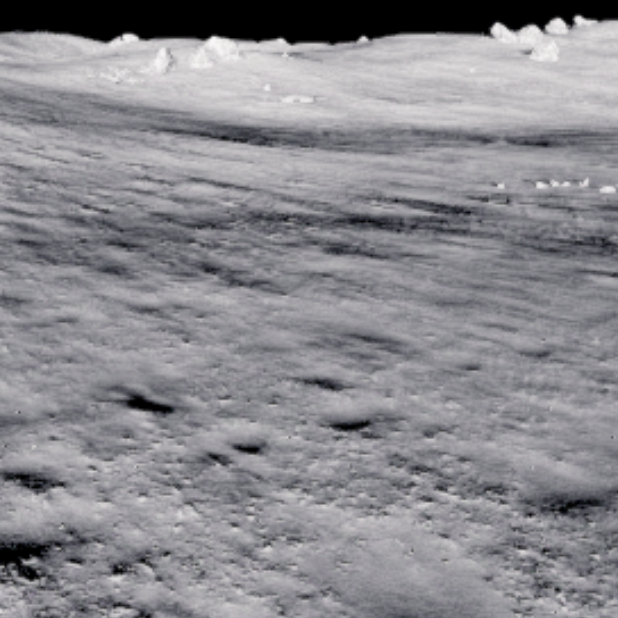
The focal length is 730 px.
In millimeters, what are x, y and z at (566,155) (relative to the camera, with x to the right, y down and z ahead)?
(12658, -8091, 39819)

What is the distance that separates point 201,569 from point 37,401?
10.5 feet

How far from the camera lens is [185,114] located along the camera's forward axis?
5101 cm

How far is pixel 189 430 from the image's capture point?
8182 mm

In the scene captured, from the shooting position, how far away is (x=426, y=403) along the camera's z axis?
9691 millimetres

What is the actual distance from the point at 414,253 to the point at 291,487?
9.99m

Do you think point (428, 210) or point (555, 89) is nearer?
point (428, 210)

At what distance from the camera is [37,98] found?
43394 mm

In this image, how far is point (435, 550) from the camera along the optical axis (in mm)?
6980

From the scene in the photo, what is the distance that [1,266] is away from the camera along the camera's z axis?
12.5 metres

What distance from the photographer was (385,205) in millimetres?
21753

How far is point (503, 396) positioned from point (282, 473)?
3704mm

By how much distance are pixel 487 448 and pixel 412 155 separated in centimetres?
2914

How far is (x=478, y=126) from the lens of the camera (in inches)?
2267

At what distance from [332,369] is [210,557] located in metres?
4.27

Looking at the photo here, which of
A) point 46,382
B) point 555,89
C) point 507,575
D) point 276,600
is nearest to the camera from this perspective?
point 276,600

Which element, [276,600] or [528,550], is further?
[528,550]

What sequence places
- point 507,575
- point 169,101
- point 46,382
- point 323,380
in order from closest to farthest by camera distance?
point 507,575, point 46,382, point 323,380, point 169,101

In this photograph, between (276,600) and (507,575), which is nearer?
(276,600)

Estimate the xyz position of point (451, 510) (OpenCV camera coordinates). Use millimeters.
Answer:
(1226, 1813, 7607)

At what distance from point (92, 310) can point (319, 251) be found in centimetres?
619

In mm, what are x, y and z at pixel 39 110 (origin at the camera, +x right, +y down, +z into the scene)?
(-14105, -10450, 35420)

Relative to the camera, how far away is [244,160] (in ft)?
91.9
